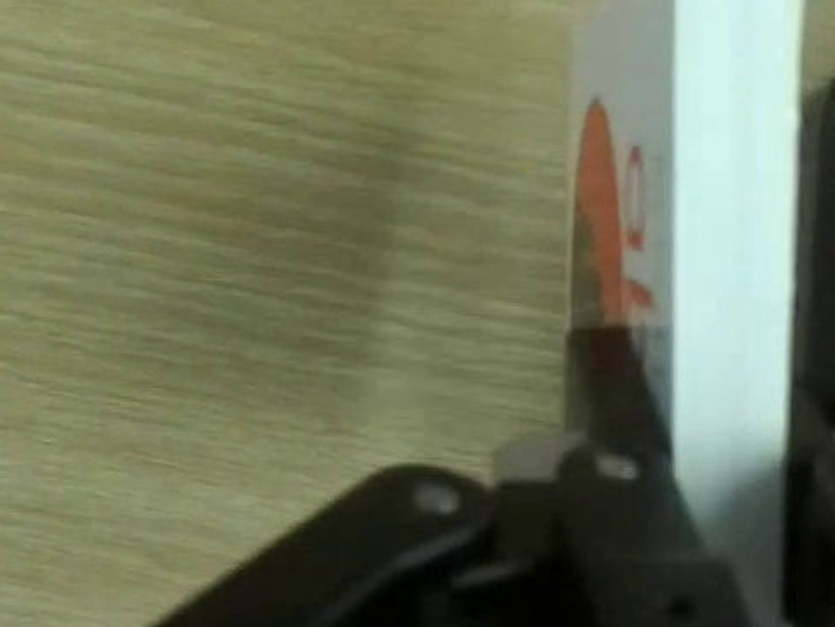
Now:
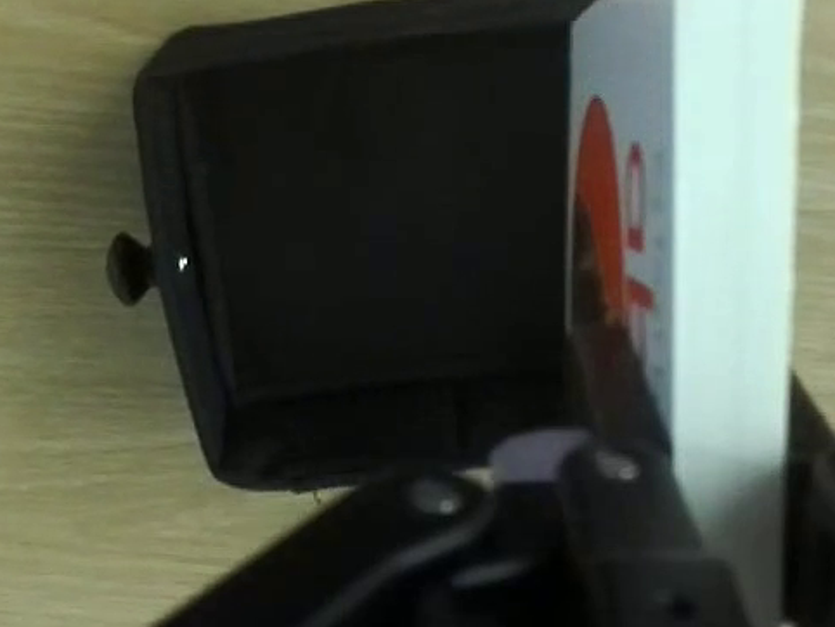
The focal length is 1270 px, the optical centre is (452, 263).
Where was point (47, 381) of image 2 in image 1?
hidden
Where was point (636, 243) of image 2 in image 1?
moved
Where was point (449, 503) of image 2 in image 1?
on the gripper
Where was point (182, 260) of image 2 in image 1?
out of view
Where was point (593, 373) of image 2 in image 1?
on the gripper
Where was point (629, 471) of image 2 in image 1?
on the gripper
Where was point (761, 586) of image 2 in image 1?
on the gripper
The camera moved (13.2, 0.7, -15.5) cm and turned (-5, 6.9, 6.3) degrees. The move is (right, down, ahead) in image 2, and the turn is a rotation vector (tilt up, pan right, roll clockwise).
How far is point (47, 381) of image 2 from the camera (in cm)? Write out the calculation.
Same point in image 1: hidden, so can't triangulate
Estimated depth ≈ 45.1 cm
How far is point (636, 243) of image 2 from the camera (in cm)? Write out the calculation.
Same point in image 1: it moved, so can't triangulate
Estimated depth ≈ 15.8 cm
